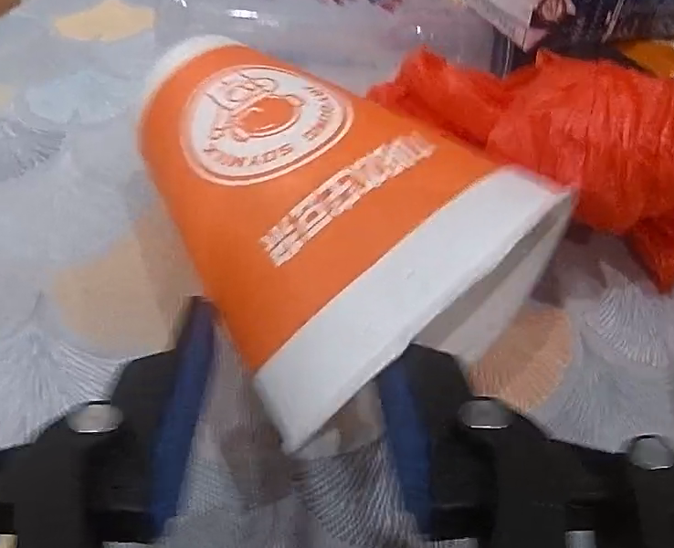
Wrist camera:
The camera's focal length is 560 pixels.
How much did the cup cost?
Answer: The photo can't tell me its price.
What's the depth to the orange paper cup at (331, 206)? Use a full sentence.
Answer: The camera sees the orange paper cup at (331, 206) at a depth of 0.115 meters.
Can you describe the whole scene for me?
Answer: An orange paper cup with a white rim and white printing is tipped over on a pale surface with a fan-like pattern. Black gripper jaws with blue inner faces reach in from the bottom of the view. Behind the cup are a crinkly red bundle, something clear and plastic-looking, and some partly visible colourful items.
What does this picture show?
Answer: An orange and white paper cup lies on its side on a patterned surface, between the dark jaws of a gripper and a bundle of red material.
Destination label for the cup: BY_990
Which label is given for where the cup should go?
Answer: BY_990
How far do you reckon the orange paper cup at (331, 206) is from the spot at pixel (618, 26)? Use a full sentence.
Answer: distance from the orange paper cup at (331, 206) to the spot at pixel (618, 26) is roughly 0.159 meters
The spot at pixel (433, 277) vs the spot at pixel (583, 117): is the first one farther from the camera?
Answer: No.
